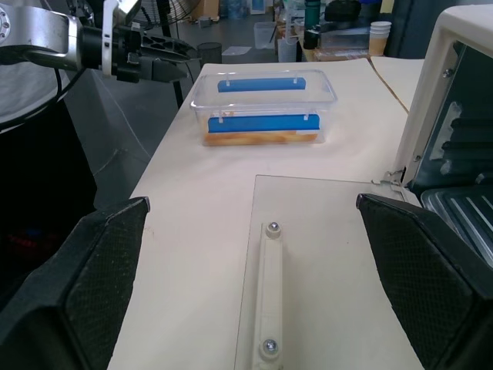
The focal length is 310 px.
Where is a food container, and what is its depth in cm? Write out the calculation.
Position in the image: (266, 107)
Edges: (194, 109), (330, 106)
Span in the image = √((330 - 194)² + (109 - 106)²) = 136 px
Real span ≈ 17.6 cm
Depth = focal length × real span / span in the image = 310 × 17.6 / 136 = 40.1 cm
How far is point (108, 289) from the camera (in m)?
0.070
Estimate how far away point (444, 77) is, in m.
0.234
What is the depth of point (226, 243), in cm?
29.7
